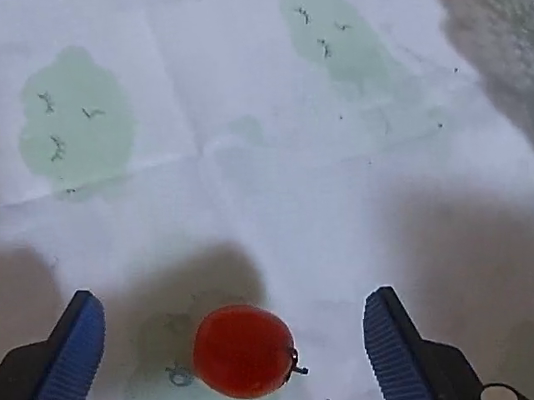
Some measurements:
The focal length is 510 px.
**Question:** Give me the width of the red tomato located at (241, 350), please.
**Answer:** The physical width of the red tomato located at (241, 350) comes out to 28 millimeters.

